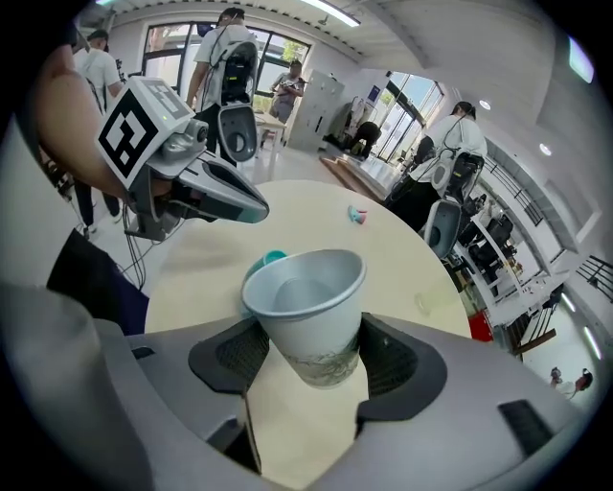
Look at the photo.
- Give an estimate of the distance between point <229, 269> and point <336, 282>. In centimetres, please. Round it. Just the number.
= 21
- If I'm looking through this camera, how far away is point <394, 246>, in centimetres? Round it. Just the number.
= 48
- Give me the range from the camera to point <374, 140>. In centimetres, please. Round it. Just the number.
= 363
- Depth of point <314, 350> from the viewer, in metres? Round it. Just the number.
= 0.07
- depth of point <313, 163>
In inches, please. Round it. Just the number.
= 118
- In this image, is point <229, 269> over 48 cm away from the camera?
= no
